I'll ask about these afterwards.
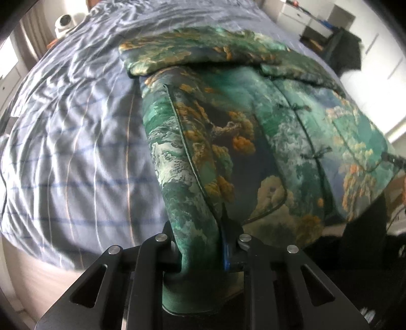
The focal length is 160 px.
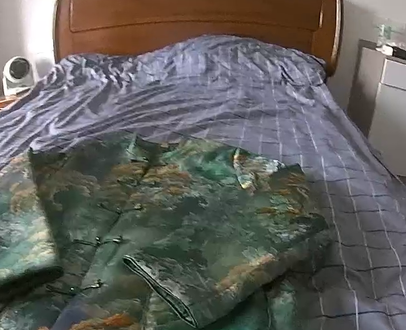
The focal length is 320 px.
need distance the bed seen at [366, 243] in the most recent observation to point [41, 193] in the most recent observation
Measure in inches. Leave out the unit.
23.2
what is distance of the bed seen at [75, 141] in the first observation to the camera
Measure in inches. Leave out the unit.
6.8
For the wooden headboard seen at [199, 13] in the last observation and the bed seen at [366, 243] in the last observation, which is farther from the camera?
wooden headboard
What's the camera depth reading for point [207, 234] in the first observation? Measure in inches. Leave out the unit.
3.5
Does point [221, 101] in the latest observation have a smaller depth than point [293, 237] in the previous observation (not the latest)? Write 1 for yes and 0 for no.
0
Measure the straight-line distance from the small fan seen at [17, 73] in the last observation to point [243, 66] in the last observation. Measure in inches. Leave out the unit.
64.0
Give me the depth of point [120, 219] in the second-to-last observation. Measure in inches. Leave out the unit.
5.8
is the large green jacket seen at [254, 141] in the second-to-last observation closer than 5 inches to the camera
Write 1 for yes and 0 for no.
0
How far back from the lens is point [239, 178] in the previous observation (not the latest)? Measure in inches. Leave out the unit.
6.2
